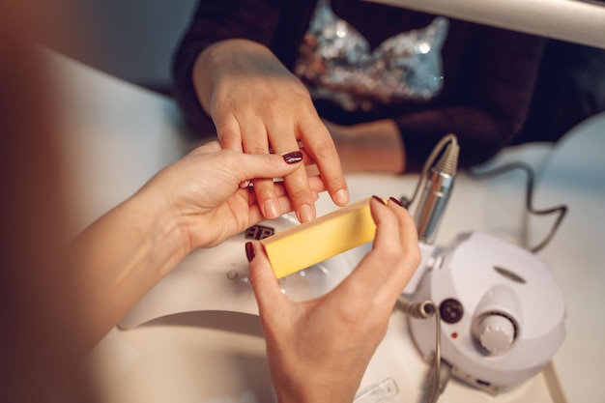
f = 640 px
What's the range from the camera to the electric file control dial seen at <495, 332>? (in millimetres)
497
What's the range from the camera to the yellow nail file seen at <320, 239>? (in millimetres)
462
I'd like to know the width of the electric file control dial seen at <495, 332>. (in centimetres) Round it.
3
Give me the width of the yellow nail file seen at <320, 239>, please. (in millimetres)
29
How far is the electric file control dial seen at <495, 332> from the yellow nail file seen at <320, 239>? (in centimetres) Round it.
16
